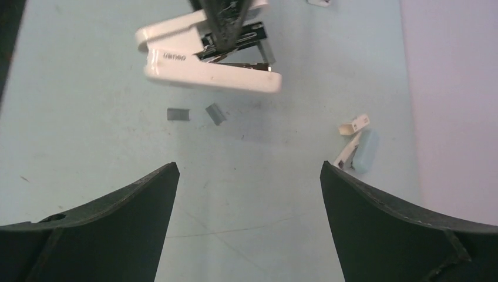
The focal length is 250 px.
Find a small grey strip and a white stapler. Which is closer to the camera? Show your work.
Small grey strip: at (215, 113), depth ≈ 32.6 cm
White stapler: at (184, 57), depth ≈ 17.7 cm
Comparison: 17.7 < 32.6
Closer: white stapler
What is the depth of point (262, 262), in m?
0.328
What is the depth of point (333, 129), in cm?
44.1
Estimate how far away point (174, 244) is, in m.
0.275
